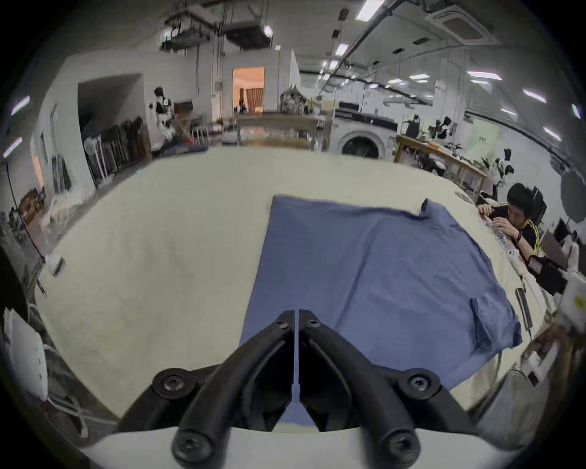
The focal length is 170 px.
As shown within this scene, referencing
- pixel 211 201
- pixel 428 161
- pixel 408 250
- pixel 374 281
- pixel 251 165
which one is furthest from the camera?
pixel 428 161

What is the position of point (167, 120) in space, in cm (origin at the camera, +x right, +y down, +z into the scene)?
(-248.9, -227.8, 235.3)

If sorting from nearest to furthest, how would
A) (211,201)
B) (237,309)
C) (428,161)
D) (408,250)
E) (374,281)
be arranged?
(237,309) → (374,281) → (408,250) → (211,201) → (428,161)

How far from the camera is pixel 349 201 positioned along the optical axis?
483mm

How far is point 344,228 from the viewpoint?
0.386m

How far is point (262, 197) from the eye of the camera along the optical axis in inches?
18.20

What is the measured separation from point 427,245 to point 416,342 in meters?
0.271

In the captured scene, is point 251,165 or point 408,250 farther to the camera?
point 251,165

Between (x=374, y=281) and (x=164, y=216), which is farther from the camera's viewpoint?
(x=164, y=216)

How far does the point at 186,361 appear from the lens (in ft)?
0.518

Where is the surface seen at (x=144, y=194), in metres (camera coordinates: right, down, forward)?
(-0.501, -0.137, 0.435)

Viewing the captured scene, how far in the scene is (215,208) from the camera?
1.323 feet

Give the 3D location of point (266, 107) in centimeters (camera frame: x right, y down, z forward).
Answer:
(-91.6, -439.9, 491.6)

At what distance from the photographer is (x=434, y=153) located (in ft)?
4.056

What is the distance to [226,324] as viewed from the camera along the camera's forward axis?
0.684 ft

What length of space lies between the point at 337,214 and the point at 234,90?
275.81 inches

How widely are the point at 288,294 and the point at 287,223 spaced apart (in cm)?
17.0

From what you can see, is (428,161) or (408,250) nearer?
(408,250)

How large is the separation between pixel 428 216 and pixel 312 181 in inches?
15.68

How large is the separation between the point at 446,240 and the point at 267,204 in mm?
536

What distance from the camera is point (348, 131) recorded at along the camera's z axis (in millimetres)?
1244

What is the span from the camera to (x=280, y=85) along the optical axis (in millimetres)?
4418

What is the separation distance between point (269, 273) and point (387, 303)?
20.9cm
